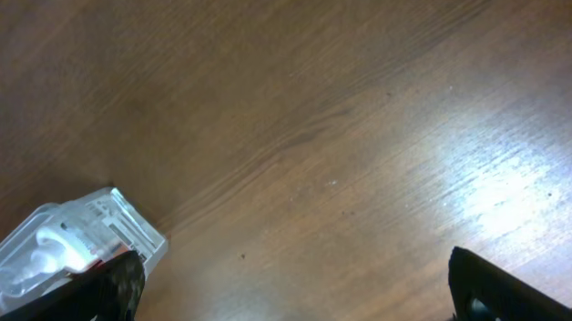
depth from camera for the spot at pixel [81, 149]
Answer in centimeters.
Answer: About 36.8 cm.
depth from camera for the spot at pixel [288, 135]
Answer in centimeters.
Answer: About 34.7 cm.
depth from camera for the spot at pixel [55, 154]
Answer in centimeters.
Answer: About 37.2 cm.
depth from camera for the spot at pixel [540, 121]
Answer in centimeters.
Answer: About 32.5 cm.
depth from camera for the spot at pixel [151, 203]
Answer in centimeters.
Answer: About 38.0 cm.
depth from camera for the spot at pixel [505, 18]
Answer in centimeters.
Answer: About 30.3 cm.
